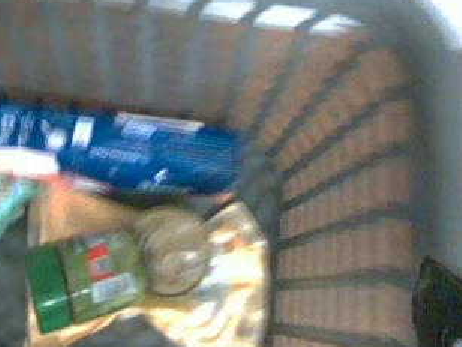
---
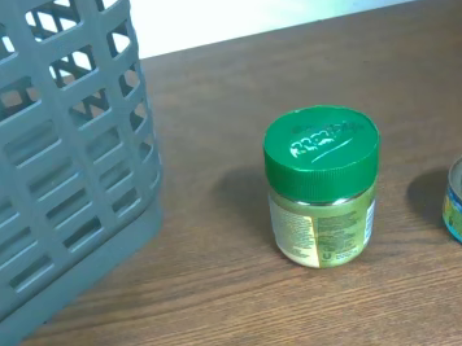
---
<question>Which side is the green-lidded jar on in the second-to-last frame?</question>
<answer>Left</answer>
